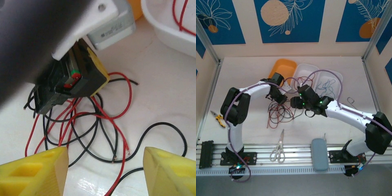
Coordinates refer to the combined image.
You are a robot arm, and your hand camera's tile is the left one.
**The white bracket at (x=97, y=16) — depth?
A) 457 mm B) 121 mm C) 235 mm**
B

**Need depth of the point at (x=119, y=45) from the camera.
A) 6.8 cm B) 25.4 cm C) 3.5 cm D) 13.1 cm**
B

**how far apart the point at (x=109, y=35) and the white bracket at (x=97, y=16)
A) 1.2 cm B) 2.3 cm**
B

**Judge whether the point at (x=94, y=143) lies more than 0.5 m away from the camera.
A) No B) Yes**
A

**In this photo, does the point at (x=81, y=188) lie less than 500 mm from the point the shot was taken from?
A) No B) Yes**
B

